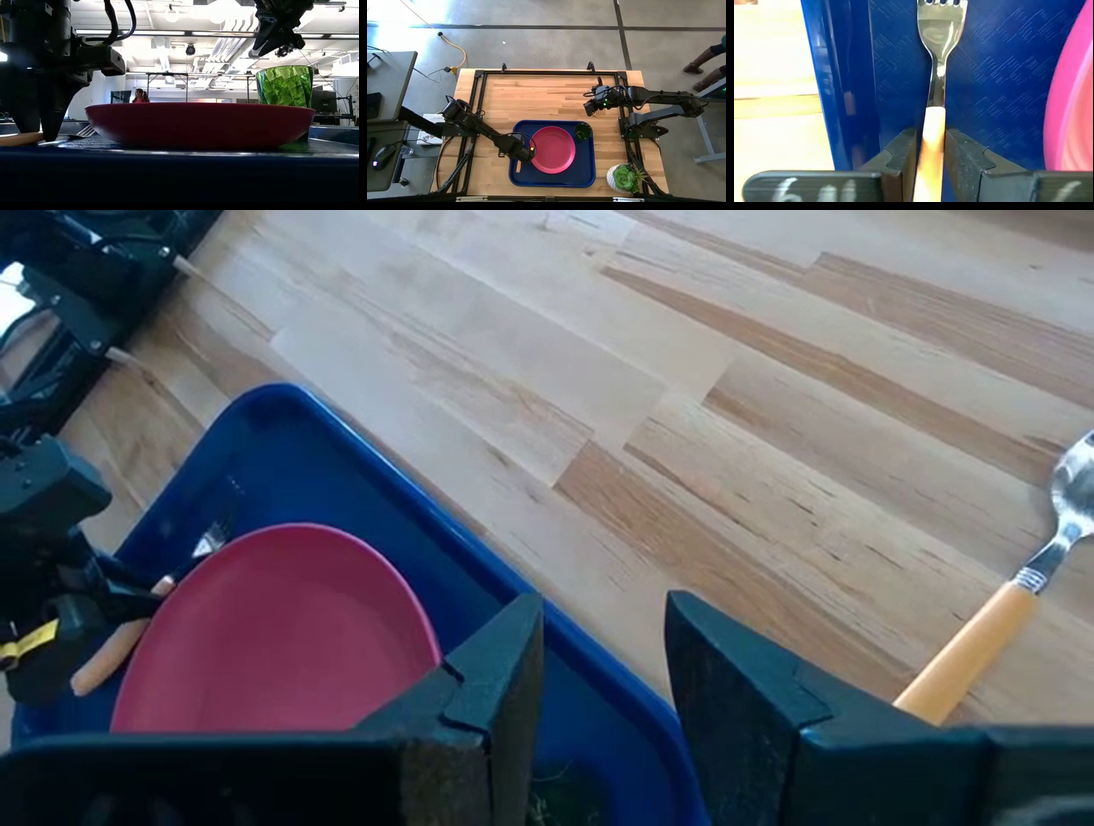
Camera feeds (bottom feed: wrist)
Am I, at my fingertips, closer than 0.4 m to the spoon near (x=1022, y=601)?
Yes.

